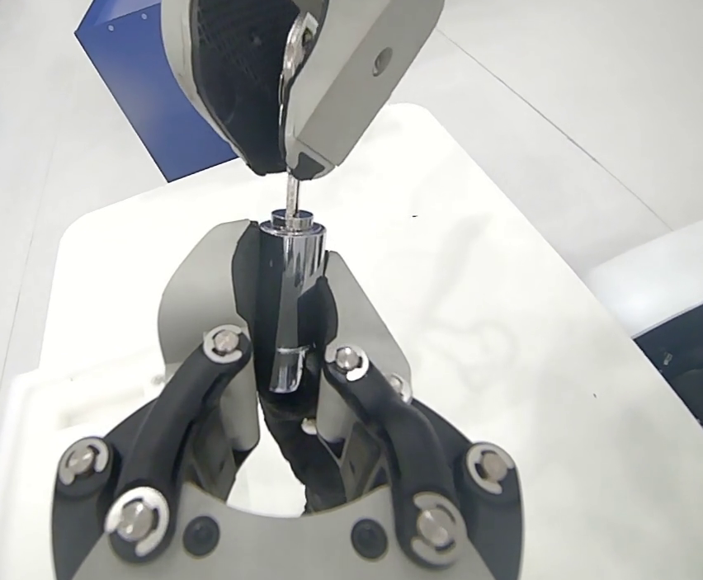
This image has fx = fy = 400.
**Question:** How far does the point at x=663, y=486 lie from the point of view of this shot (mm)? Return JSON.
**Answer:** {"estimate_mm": 322}

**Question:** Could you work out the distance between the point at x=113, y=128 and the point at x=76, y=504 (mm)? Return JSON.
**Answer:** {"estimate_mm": 2232}

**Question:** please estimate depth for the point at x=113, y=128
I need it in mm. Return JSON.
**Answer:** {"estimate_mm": 1775}

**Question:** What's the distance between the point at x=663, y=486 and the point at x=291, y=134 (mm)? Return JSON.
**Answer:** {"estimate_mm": 384}

